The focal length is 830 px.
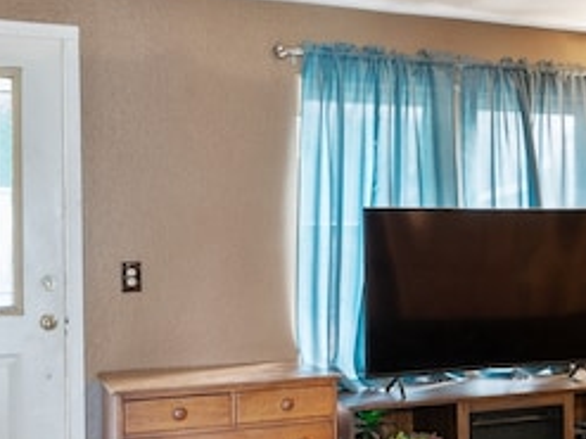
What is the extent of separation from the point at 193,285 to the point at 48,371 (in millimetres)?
670

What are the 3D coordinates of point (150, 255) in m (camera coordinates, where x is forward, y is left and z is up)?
(3.58, 0.58, -0.16)

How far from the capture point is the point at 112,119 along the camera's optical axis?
358 centimetres

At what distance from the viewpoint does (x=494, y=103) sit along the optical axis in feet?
13.0

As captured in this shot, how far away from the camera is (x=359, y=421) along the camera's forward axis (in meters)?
3.42

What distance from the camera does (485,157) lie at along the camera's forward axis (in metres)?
3.96

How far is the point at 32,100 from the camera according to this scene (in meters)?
3.50

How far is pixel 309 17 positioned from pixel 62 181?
4.26 feet

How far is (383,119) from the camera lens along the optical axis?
12.5 feet

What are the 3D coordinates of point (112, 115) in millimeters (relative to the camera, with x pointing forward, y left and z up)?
(3577, 723, 418)

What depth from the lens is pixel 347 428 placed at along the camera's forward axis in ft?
10.9

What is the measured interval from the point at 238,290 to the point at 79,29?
124 cm

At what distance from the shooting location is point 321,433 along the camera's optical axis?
125 inches

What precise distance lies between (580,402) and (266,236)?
172 cm

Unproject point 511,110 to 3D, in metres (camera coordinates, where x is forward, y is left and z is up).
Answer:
(3.99, -1.07, 0.53)

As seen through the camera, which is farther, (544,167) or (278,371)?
(544,167)

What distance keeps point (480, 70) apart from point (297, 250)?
1.26 metres

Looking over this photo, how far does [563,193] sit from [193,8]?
6.40 ft

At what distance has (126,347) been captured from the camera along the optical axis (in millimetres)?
3527
